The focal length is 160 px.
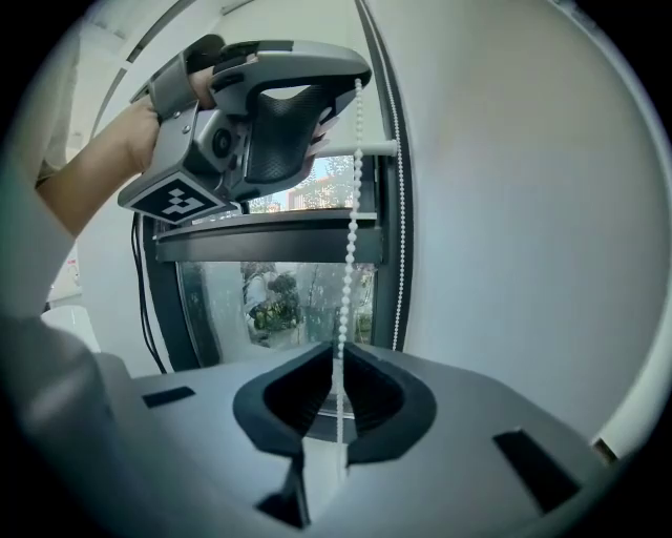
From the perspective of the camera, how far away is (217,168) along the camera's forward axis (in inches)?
2.85

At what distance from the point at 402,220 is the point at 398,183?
54 millimetres

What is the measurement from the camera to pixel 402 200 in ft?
0.671

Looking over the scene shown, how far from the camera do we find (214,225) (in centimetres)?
29.8

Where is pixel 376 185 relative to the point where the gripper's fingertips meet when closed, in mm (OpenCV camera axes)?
(73, -189, 138)

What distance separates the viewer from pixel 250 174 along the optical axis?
3.57 inches

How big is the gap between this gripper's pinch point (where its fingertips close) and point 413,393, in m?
0.069

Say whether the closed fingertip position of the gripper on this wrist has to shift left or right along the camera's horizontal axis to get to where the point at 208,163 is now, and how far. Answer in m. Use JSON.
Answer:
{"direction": "left", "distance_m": 0.065}

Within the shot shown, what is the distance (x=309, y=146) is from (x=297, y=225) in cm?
19.0

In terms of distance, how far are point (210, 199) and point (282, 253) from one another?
208mm

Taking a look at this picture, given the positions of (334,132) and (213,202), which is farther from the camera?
(334,132)

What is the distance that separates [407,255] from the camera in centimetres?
21.5

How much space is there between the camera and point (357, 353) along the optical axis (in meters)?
0.084

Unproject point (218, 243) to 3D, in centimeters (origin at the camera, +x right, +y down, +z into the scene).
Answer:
(-26.8, -5.4, 31.0)

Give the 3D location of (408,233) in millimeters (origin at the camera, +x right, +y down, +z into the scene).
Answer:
(101, -47, 210)

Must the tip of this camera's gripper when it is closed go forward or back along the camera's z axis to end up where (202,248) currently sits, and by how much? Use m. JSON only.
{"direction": "forward", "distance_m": 0.213}

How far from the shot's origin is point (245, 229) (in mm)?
295

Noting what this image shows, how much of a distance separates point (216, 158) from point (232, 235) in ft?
0.922

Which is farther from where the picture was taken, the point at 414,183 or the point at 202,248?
the point at 202,248

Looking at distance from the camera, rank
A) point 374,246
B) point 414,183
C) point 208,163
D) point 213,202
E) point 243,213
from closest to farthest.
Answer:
point 208,163, point 213,202, point 414,183, point 374,246, point 243,213

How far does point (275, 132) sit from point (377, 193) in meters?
0.200

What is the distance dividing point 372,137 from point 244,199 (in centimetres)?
20.3

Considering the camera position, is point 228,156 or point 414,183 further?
point 414,183

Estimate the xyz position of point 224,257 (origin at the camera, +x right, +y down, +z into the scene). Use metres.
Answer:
(-0.253, -0.020, 0.312)

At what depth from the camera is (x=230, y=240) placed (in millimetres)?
304

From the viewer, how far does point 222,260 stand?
314mm

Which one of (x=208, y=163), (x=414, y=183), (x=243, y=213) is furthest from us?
(x=243, y=213)
